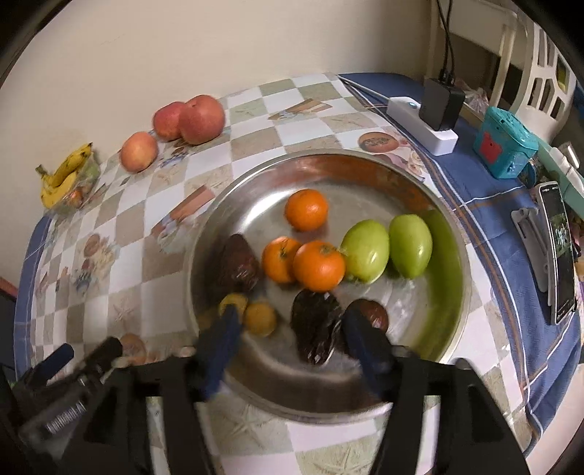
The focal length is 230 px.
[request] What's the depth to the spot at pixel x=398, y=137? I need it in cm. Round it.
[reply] 24cm from the camera.
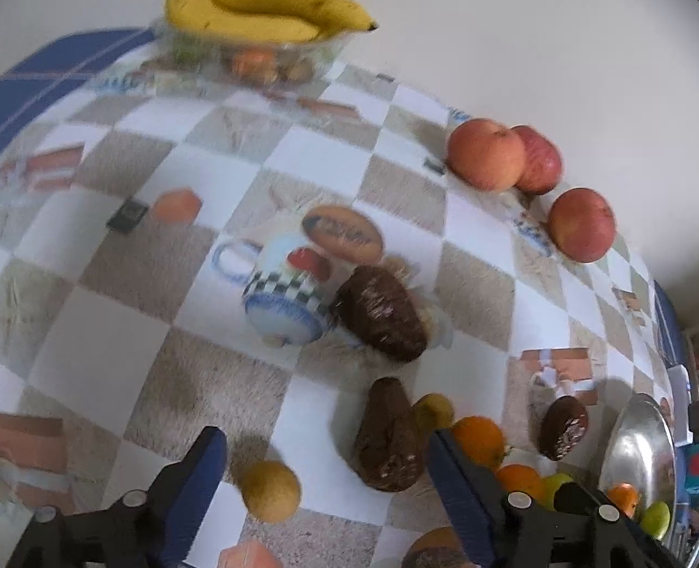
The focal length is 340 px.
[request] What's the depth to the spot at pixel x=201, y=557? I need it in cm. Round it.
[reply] 10cm from the camera.
